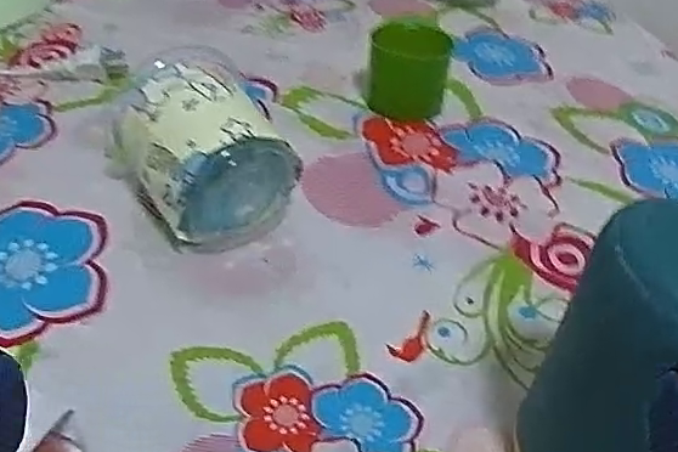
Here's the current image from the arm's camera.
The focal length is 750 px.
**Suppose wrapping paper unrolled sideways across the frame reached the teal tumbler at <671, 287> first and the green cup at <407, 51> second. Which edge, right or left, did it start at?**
right

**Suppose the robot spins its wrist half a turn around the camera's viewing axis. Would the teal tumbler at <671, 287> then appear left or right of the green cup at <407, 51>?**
left

